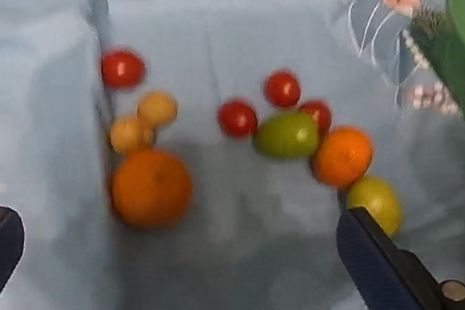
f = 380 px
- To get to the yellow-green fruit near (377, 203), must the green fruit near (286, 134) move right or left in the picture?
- right
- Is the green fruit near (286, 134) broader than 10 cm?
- no
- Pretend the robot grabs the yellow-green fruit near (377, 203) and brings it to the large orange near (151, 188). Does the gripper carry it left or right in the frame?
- left
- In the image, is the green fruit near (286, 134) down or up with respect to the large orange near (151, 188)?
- up
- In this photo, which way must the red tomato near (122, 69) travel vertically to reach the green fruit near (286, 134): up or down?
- down
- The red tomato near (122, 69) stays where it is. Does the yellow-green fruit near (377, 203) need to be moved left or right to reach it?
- left
